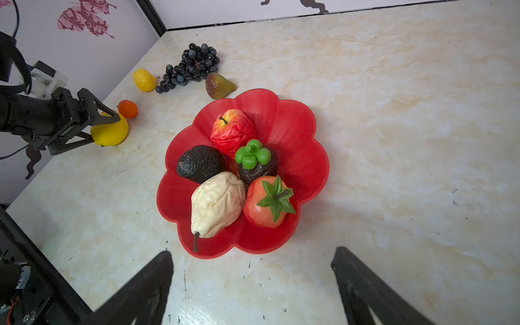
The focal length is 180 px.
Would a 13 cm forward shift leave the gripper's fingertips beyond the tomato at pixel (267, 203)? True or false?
True
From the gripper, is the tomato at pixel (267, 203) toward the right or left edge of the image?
Right
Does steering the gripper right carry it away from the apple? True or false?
True
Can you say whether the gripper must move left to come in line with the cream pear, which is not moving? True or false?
True
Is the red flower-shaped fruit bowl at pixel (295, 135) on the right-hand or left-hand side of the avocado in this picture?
Right
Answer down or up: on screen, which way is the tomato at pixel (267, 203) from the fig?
Down
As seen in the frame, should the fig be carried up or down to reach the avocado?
Down
